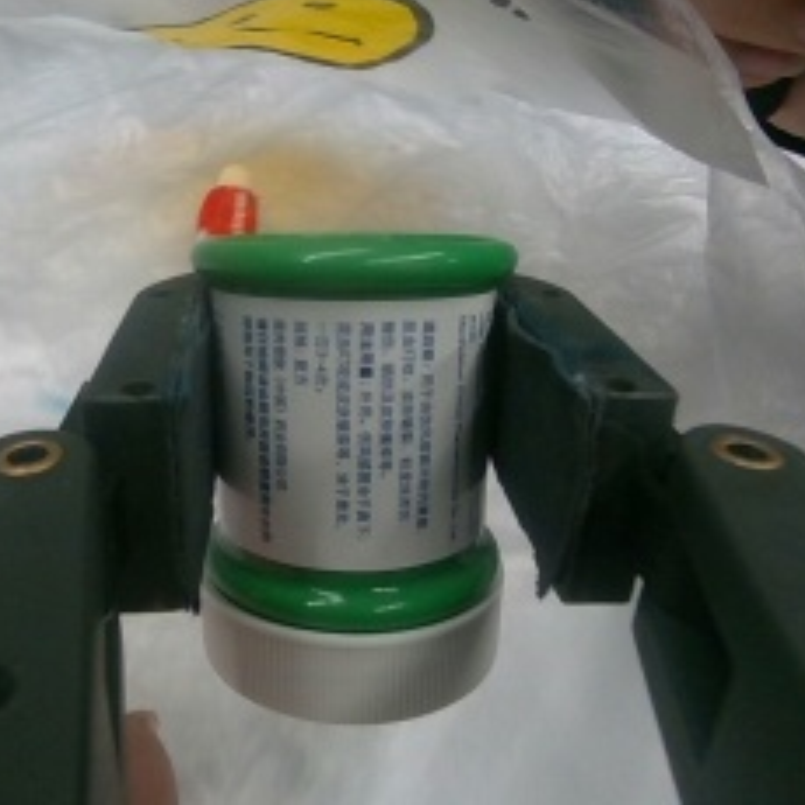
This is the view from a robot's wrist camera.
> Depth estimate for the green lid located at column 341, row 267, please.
approx. 0.073 m
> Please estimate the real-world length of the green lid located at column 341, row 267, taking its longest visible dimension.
approx. 0.034 m
